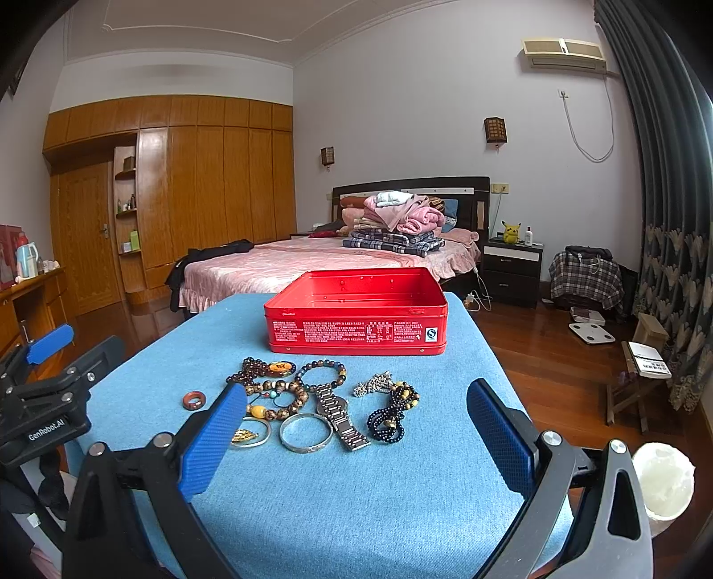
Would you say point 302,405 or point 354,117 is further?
point 354,117

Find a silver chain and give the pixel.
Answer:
[372,385]

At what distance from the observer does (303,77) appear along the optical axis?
3069 millimetres

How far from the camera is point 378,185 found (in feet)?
9.476

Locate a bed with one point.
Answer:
(311, 263)

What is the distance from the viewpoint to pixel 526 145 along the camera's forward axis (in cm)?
175.6

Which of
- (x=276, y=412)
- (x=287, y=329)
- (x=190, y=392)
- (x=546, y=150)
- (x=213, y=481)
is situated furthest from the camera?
(x=546, y=150)

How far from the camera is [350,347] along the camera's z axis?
1.157 feet

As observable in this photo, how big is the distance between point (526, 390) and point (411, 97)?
2.890m

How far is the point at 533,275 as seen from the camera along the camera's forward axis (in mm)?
1738

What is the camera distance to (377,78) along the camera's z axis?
2.418m

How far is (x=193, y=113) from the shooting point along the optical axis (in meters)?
2.328

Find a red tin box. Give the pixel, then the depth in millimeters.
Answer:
(356, 311), 337 millimeters

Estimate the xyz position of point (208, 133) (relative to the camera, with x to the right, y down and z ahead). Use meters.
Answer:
(-1.868, -2.154, 2.589)

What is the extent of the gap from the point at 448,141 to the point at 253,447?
111.15 inches

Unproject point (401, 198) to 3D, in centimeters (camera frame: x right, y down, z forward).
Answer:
(26.7, -62.8, 153.3)

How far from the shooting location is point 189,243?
110.30 inches

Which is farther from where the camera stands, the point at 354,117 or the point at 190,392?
the point at 354,117

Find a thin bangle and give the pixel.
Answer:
(250, 434)

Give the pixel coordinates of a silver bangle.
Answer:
(305, 433)

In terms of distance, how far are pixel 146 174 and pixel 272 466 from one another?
11.269ft

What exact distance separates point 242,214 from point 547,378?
11.969 ft

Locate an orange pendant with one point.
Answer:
[281,367]
